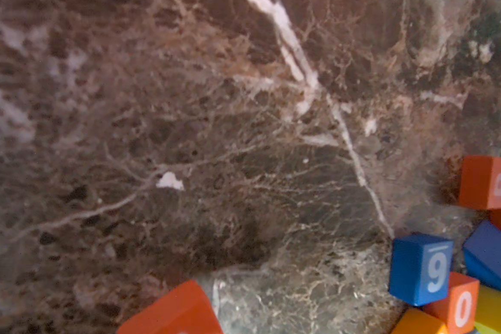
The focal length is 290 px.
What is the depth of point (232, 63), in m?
0.10
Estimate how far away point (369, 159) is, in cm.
14.2
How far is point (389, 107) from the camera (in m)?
0.14
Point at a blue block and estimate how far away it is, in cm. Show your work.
Location: (422, 253)
Edge pixels: (391, 267), (449, 273)
Apparent size = √((449 − 391)² + (273 − 267)²) = 58 px
Real size ≈ 3.1 cm
Depth = focal length × real size / apparent size = 290 × 3.1 / 58 = 15.5 cm
